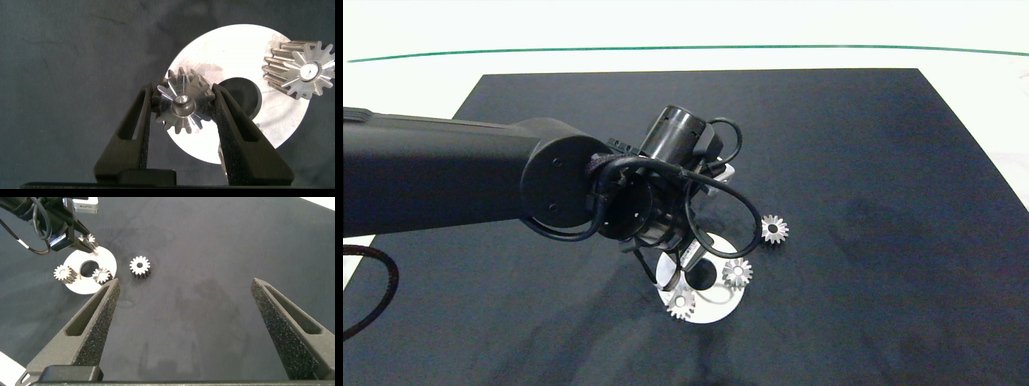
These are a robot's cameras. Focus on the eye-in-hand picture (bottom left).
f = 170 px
Question: Find the distance between the point at x=208, y=245 and the larger gear at pixel x=140, y=265. In cm, please.
Answer: 20.0cm

Question: Based on this photo, what's the distance between the point at x=200, y=304 and the point at x=98, y=310? In cm, please.
Answer: 34.3cm

Question: Note to self: check how much farther the larger gear at pixel x=140, y=265 is from the camera than the point at x=98, y=310. In cm, please.
Answer: 33.0cm

